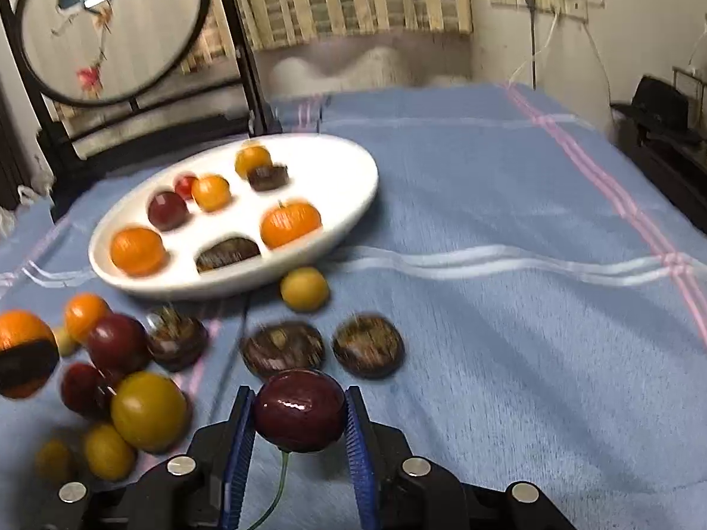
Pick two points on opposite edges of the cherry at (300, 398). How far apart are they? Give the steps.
True span ≈ 2.6 cm
Edges: (300, 369), (300, 452)
Apparent span = 452 − 369 = 83 px
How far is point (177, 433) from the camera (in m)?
0.168
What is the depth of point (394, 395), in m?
0.168
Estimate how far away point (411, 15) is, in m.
0.665
